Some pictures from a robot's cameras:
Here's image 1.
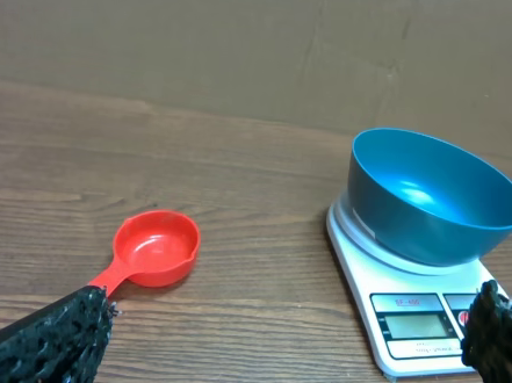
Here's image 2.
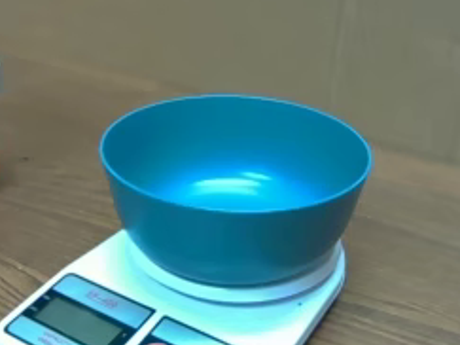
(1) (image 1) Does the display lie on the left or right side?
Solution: right
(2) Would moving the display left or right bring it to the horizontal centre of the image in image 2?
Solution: right
